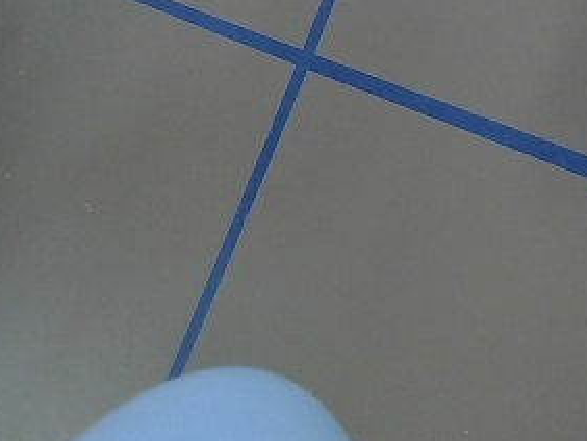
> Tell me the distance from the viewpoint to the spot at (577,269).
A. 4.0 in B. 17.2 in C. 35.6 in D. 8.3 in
B
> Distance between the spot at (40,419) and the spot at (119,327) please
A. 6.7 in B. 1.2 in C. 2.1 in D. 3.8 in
D
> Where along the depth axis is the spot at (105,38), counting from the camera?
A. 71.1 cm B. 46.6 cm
A
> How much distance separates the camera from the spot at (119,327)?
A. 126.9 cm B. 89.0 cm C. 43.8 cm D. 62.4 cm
D
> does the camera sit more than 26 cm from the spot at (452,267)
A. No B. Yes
B
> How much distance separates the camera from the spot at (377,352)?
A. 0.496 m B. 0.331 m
A
